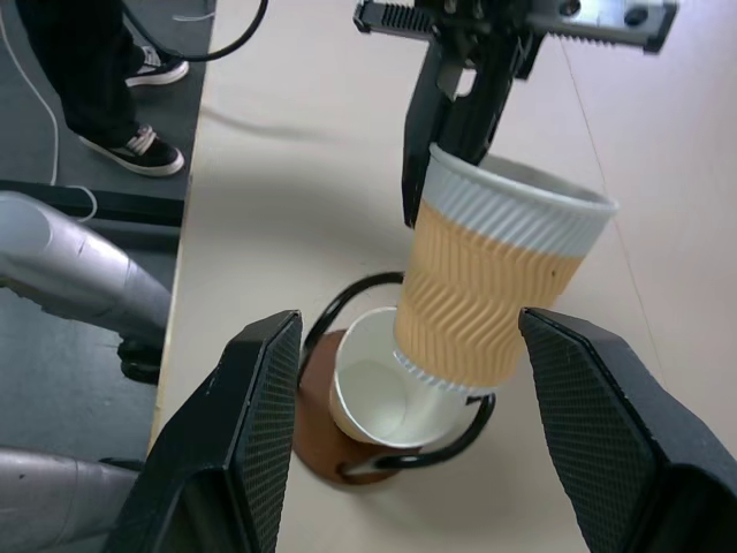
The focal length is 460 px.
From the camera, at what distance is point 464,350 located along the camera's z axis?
0.179 meters

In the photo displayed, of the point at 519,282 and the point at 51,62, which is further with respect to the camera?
the point at 51,62

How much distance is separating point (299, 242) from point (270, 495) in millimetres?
289

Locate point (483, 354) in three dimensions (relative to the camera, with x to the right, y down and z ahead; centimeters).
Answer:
(4.6, 2.8, 17.9)

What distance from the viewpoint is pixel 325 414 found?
0.968 feet

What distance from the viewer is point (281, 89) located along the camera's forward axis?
405 millimetres

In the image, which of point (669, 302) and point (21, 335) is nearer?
point (669, 302)

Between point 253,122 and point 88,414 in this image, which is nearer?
point 253,122

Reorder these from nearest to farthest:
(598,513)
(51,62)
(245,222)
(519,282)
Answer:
1. (598,513)
2. (519,282)
3. (245,222)
4. (51,62)

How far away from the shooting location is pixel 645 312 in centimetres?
39.4

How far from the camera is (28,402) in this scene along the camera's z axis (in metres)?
0.911

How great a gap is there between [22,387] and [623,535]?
114.5 centimetres

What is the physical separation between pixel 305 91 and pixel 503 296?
322 millimetres

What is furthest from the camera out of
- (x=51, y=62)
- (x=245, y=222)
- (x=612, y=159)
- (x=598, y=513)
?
(x=51, y=62)

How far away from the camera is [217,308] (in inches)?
12.48

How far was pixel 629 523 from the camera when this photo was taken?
6.4 centimetres

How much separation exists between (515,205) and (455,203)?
0.068 feet

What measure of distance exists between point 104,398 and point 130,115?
2.100 feet

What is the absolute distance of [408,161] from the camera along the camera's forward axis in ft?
0.622

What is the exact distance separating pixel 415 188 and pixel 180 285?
201mm

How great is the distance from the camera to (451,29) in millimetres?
161

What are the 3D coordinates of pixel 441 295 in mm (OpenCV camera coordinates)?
(29, 5, 174)

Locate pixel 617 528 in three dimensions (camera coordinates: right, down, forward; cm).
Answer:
(3.6, 3.5, 6.6)
